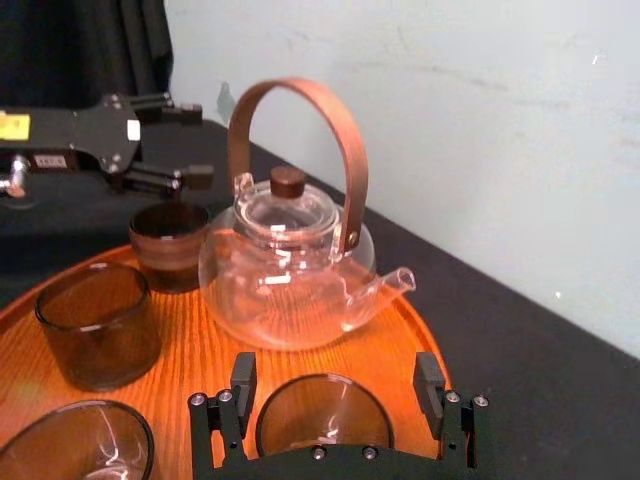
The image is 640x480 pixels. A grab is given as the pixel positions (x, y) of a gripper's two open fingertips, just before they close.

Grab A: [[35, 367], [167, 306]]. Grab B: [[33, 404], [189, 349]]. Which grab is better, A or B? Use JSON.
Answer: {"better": "A", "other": "slips"}

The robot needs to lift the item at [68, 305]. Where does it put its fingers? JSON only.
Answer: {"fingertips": [[27, 350], [167, 305]]}

